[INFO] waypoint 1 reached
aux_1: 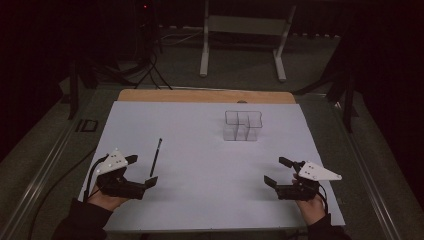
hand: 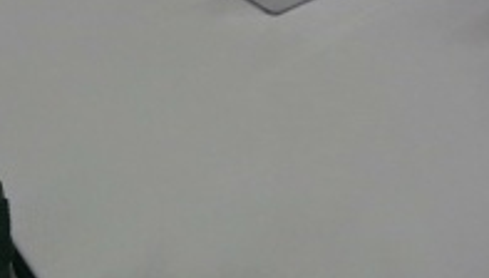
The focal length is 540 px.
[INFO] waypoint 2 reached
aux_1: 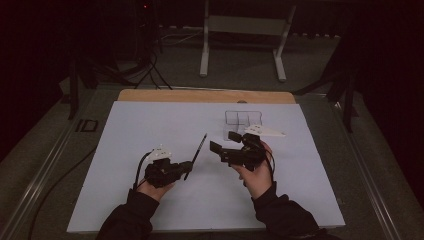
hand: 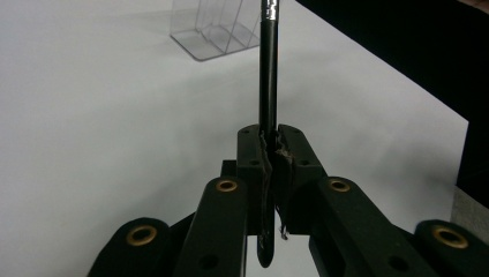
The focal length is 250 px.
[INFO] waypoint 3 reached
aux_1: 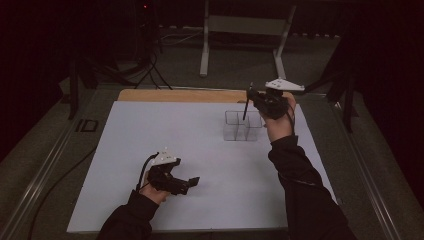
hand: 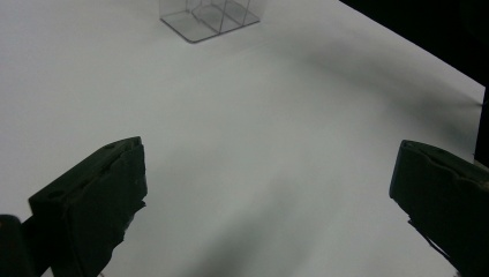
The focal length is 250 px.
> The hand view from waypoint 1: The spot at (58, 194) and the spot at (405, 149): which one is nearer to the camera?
The spot at (58, 194)
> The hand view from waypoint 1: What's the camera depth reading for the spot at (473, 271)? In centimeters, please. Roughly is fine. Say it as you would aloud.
Twenty-five centimetres
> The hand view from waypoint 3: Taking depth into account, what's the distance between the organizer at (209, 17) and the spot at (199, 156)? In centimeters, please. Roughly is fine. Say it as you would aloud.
Eighteen centimetres
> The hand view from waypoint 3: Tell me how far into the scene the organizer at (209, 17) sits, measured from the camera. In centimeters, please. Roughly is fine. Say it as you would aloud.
Twenty-nine centimetres
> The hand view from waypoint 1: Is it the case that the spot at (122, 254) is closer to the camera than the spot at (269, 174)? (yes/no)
Yes
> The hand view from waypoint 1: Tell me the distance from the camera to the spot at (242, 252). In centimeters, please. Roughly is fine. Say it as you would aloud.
Twenty-five centimetres
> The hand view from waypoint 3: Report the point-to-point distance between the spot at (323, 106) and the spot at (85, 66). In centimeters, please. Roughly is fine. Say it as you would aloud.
Twenty-three centimetres
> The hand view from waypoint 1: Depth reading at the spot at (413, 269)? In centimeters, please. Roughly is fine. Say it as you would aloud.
Twenty-five centimetres
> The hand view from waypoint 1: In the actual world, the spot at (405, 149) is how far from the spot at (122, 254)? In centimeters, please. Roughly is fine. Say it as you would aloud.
Seventeen centimetres
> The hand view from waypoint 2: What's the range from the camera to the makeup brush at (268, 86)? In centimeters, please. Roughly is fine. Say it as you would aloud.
Nine centimetres
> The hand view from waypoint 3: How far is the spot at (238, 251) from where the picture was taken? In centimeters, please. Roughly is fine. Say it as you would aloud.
Fifteen centimetres
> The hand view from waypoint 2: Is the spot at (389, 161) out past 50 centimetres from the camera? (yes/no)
No
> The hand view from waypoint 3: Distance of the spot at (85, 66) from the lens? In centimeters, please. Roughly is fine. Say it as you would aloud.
Twenty-one centimetres
